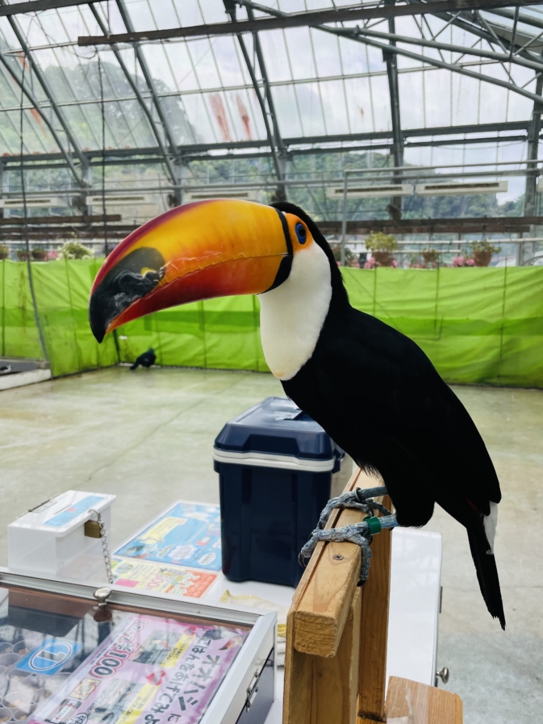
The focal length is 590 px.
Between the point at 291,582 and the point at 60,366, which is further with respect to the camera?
the point at 60,366

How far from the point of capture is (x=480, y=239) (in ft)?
30.7

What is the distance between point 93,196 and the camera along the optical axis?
10431mm

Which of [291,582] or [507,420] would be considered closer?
[291,582]

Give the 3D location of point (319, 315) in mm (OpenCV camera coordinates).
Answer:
(87, -83, 1068)

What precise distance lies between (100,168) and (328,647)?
41.4 feet

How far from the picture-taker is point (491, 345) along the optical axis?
280 inches

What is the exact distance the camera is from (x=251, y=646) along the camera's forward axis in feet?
4.16

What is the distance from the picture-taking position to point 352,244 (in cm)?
889

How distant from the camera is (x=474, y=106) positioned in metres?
9.78

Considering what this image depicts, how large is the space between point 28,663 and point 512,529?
2602mm

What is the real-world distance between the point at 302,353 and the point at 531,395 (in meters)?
6.30

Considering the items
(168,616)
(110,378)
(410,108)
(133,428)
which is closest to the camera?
(168,616)

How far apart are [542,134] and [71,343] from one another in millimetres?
8012

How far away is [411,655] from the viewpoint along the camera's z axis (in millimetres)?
1693

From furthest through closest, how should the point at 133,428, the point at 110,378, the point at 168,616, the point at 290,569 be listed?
the point at 110,378 > the point at 133,428 > the point at 290,569 > the point at 168,616

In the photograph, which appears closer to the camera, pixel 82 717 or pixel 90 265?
pixel 82 717

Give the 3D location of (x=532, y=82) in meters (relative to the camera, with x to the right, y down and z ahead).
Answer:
(4.03, -4.31, 9.12)

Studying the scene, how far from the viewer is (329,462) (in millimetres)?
2029

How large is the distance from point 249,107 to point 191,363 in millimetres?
5118

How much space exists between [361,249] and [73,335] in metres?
5.71

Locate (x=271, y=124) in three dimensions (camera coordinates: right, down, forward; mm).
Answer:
(0, -4247, 10543)

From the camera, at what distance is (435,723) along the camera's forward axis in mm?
1268
